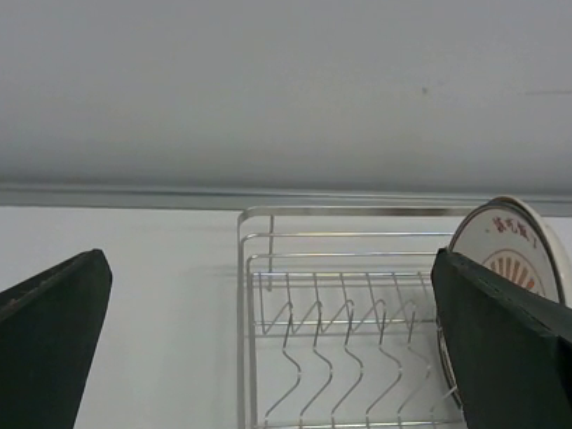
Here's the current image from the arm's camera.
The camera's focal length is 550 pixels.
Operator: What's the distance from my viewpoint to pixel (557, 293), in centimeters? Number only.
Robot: 39
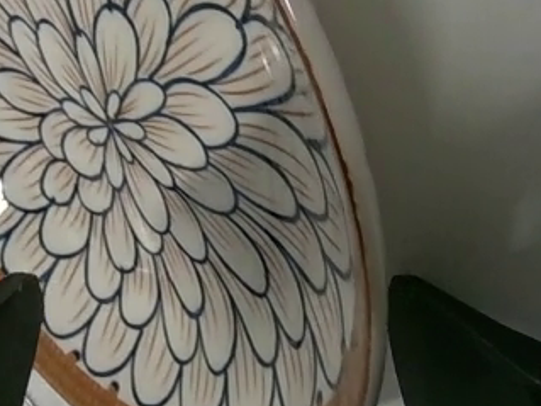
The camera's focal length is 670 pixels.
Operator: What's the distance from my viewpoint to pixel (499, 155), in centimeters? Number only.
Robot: 12
